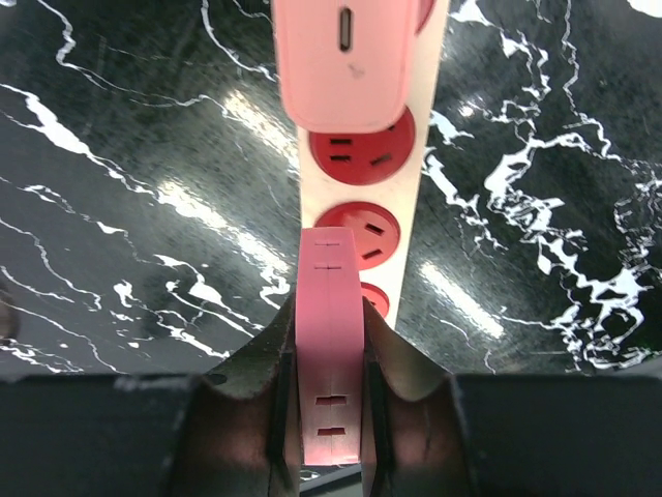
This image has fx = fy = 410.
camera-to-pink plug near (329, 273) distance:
116 mm
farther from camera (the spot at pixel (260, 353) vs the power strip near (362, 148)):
the power strip near (362, 148)
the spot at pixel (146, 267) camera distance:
224 mm
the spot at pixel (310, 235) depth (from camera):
131 mm
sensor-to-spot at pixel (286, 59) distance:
82 mm
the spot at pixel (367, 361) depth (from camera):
95 mm
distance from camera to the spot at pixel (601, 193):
191 mm
